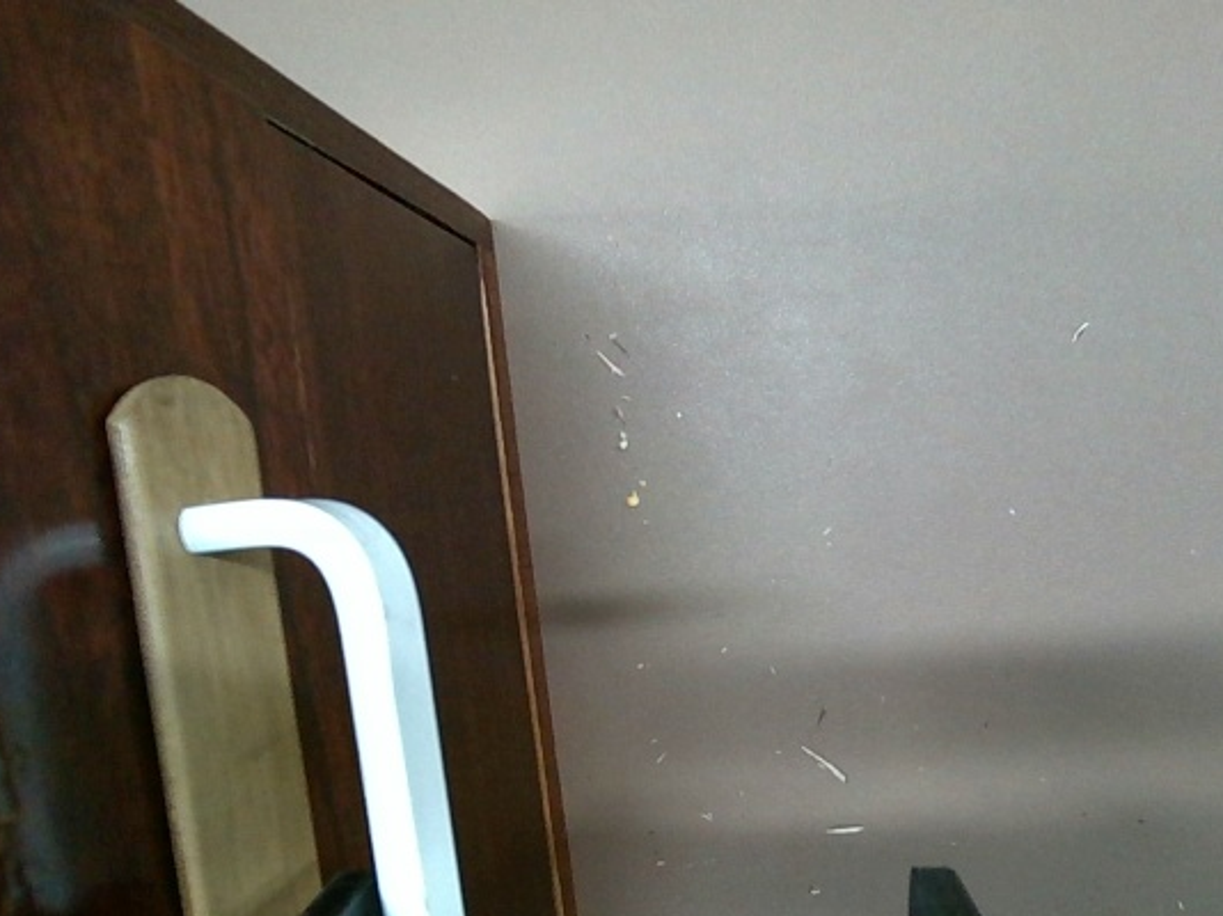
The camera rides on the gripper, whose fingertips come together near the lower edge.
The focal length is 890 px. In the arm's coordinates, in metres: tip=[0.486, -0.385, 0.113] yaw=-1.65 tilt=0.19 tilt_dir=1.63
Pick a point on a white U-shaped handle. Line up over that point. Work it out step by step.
White U-shaped handle: at (349, 548)
Going straight down, the gripper lands at: (744, 710)
Gap right in the image ≈ -0.037 m
Gap up in the image ≈ 0.068 m
Image right, in the arm's axes = (cos(yaw), sin(yaw)) = (cos(-1.65), sin(-1.65)) = (-0.079, -0.997)
Image up, in the arm's axes = (-sin(yaw), cos(yaw)) = (0.997, -0.079)
Move = gap right × image right + gap up × image up = -0.037 × (-0.079, -0.997) + 0.068 × (0.997, -0.079) = (0.071, 0.032) m
Target = tip + move = (0.486, -0.385) + (0.071, 0.032) = (0.557, -0.353) m
Distance to move = √(0.071² + 0.032²) = 0.078 m
Already lined up (within 0.02 m)? 0.078 ≥ 0.02, so no
